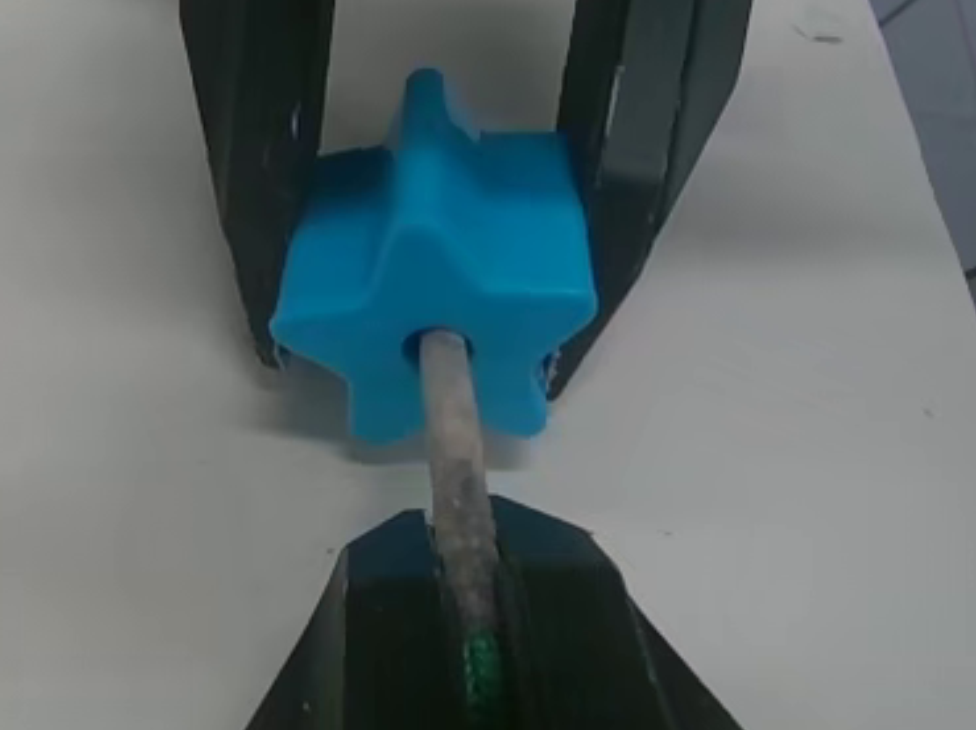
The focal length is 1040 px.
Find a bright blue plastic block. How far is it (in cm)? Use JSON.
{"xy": [452, 227], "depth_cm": 10.3}
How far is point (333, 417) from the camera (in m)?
0.127
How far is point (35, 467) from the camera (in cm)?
12.3
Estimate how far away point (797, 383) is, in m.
0.132
